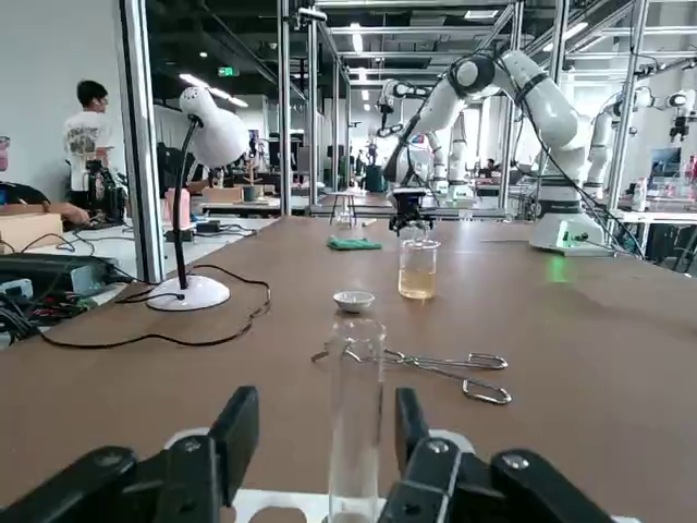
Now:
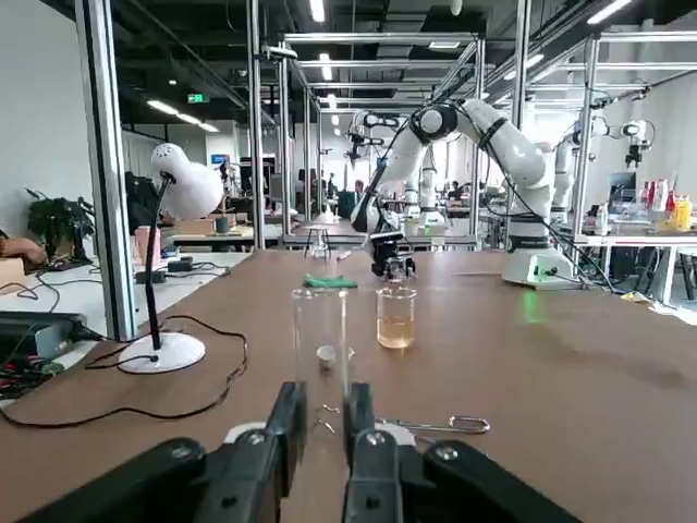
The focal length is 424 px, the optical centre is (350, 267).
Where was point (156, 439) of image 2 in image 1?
[180, 361]
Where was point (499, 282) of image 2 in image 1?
[526, 248]
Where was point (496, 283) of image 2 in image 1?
[523, 249]
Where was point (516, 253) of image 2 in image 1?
[545, 218]
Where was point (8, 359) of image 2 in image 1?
[46, 292]
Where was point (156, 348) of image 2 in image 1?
[183, 288]
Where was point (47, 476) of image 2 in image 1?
[81, 384]
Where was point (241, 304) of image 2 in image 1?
[266, 259]
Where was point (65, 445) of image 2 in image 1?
[97, 361]
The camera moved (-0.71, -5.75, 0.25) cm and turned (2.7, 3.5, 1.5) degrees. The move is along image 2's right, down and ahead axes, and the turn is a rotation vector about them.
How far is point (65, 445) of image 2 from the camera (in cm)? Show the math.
Same point in image 1: (97, 361)
Lens distortion: small
Corrected for the turn = (97, 361) rotated by (-2.7, -3.5, -1.5) degrees = (60, 394)
Parallax in y = 394 - 445 = -51 px
Pixels from centre = 394 - 267 = 127 px
Depth = (focal length * move down - pixels from centre * move ahead) / parallax = (424 * (-5.75) - 127 * 0.25) / (-51) = (-2438 - 31.75) / (-51) = -2469.75 / (-51) = 48.4 cm
